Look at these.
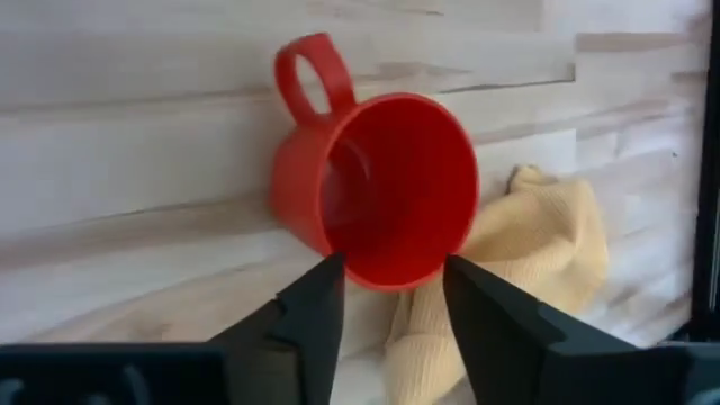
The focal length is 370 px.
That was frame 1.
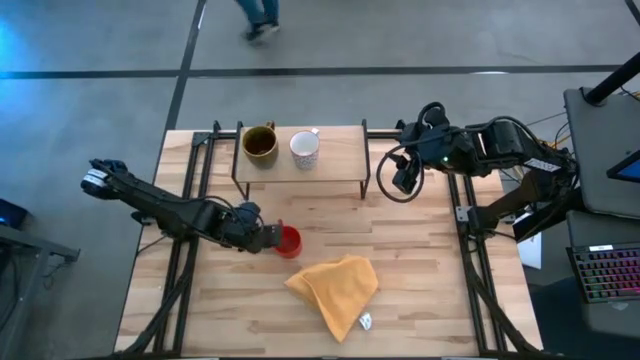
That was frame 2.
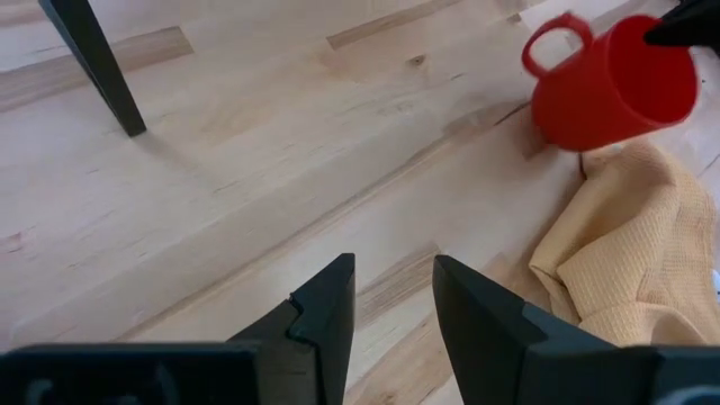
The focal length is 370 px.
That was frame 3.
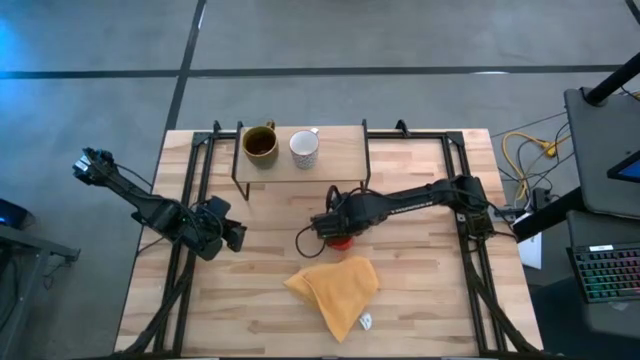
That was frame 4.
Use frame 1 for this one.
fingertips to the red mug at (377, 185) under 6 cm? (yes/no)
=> no
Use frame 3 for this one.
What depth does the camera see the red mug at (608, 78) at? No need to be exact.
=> 26 cm
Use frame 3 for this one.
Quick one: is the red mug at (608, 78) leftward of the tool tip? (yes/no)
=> no
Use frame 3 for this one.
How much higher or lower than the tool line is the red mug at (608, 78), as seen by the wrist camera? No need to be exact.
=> 5 cm up
